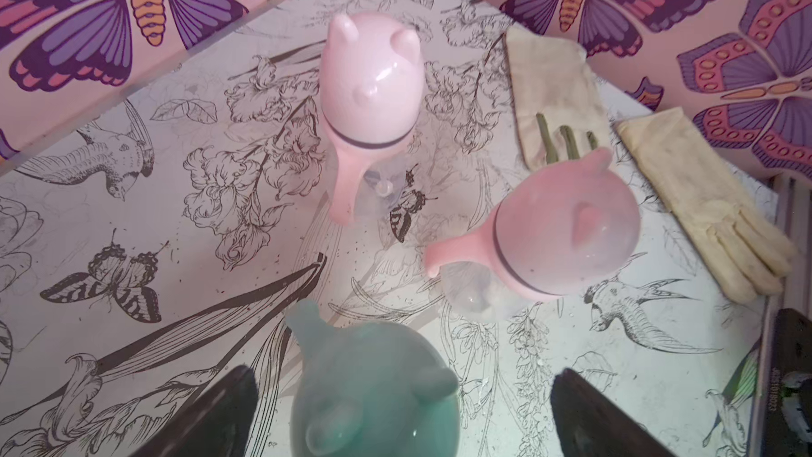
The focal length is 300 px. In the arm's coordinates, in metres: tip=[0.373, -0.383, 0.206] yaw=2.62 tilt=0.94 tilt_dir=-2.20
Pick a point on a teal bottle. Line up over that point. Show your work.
Teal bottle: at (371, 408)
Spot straight below the gripper: (403, 384)
Error right in the image: about -0.010 m
Error up in the image: about -0.006 m
Image right, in the arm's axes = (cos(yaw), sin(yaw)) = (cos(2.62), sin(2.62)) = (-0.867, 0.498)
Image up, in the arm's axes = (-sin(yaw), cos(yaw)) = (-0.498, -0.867)
Move = error right * image right + error up * image up = -0.010 * (-0.867, 0.498) + (-0.006) * (-0.498, -0.867) = (0.012, 0.000) m
New position = tip + move = (0.373, -0.383) + (0.012, 0.000) = (0.385, -0.383) m
Length of the move = sqrt(0.012^2 + 0.000^2) = 0.012 m
Lined up before moving (within 0.02 m)? 0.012 < 0.02, so yes
